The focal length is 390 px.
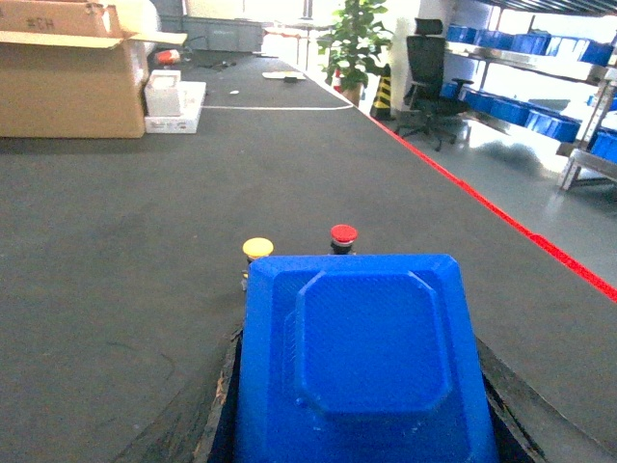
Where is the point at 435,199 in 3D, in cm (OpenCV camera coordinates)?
(26.7, -9.4, 88.1)

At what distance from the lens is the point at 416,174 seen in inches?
39.39

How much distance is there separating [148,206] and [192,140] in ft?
1.328

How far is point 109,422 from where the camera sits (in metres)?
0.376

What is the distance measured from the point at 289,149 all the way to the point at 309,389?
1.058 m

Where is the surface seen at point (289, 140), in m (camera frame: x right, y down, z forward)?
(-0.081, -0.298, 1.157)

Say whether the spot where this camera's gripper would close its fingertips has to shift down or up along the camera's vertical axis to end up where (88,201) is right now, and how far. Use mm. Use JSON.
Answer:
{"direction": "up", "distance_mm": 100}

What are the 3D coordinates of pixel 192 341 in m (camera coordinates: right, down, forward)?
(-0.150, 0.122, 0.467)

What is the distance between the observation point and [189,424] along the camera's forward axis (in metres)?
0.063

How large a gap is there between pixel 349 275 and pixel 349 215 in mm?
715

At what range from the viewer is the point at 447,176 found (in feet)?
3.270

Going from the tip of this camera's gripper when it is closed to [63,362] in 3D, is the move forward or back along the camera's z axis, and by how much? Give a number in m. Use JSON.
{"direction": "forward", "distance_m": 0.328}

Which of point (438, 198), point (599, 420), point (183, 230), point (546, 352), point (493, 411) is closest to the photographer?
point (493, 411)

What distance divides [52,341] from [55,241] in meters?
0.246

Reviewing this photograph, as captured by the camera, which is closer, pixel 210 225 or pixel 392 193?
pixel 210 225

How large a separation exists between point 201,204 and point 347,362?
0.753 meters

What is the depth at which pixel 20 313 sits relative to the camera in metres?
0.486

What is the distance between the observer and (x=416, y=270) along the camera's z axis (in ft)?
0.243

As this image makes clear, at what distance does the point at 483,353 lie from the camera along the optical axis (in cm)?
7.9

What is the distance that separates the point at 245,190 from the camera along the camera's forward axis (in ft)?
2.786

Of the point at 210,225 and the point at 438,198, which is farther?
the point at 438,198

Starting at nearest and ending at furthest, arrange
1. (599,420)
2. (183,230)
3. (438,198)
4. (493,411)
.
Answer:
(493,411)
(599,420)
(183,230)
(438,198)

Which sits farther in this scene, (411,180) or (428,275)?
(411,180)

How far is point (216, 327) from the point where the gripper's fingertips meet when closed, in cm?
42.2

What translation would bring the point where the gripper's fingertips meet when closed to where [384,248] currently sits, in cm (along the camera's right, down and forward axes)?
(10.9, -0.9, 58.4)

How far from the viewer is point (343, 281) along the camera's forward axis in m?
0.071

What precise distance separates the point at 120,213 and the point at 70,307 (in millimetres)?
263
